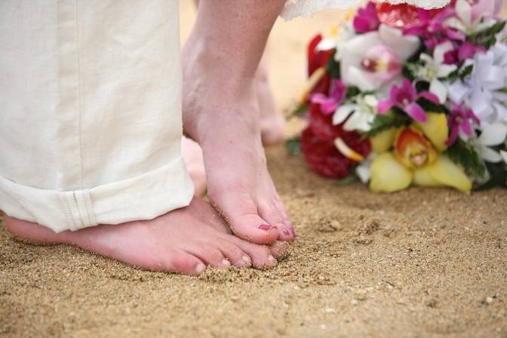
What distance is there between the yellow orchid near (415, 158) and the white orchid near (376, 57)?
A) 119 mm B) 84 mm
A
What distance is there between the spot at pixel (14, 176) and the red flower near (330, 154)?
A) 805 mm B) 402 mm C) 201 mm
B
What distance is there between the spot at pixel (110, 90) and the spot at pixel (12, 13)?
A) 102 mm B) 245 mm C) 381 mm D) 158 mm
A
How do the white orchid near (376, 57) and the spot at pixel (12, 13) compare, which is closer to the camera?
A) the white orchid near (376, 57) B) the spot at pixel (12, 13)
B
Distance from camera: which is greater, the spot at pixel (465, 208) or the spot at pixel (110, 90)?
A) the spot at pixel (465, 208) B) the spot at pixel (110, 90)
A
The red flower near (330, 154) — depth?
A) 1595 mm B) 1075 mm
B
